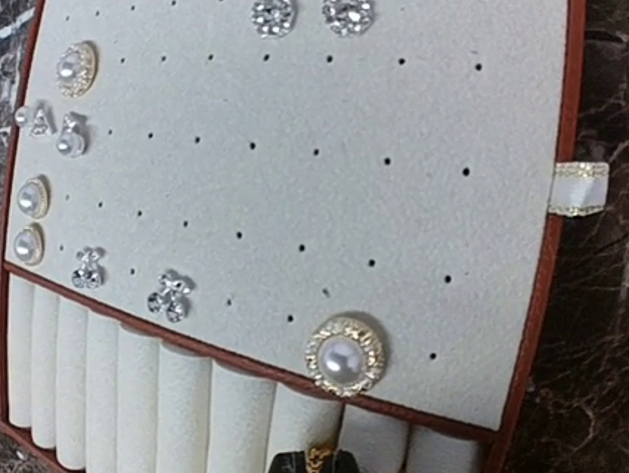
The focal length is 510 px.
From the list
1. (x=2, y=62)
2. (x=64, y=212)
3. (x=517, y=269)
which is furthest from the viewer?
(x=2, y=62)

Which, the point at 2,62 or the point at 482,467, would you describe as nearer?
the point at 482,467

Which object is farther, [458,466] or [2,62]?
[2,62]

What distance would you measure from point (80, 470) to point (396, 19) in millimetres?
149

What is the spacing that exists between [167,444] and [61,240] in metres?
0.061

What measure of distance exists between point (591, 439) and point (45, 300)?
0.148 m

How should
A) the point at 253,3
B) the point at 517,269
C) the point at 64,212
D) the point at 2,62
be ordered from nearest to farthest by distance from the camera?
the point at 517,269 < the point at 253,3 < the point at 64,212 < the point at 2,62

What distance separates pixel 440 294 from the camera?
8.6cm

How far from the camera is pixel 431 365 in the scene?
0.284ft

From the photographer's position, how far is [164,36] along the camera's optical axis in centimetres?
11.1

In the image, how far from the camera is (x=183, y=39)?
108 mm

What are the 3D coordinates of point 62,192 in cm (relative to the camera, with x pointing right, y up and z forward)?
(-6.9, 1.2, 12.7)

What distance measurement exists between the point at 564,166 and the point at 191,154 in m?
0.075

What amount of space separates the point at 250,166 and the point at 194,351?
0.043 metres

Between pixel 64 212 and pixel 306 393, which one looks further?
pixel 64 212

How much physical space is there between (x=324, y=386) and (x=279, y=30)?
7.1 centimetres

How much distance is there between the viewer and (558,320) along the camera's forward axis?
0.099m

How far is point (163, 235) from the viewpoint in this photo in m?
0.111

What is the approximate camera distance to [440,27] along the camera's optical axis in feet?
0.275

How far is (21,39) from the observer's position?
17.3 centimetres

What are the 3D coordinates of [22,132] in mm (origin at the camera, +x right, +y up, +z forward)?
(-89, 31, 135)

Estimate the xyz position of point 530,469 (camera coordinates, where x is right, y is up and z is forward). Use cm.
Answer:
(5.0, -5.4, 10.1)

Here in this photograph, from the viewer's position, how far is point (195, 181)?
0.352 feet
